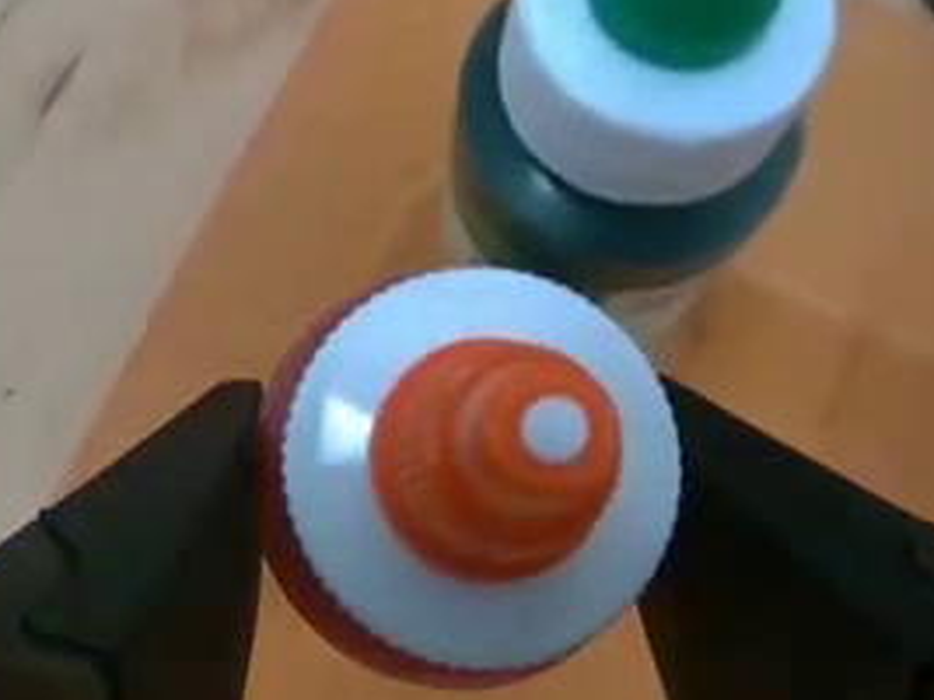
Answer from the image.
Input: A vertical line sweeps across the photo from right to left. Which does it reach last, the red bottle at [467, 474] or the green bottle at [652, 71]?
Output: The red bottle
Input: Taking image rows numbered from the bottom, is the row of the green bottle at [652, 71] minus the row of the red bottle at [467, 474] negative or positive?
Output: Positive
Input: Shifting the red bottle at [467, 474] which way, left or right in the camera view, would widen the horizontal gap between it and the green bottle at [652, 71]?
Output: Left
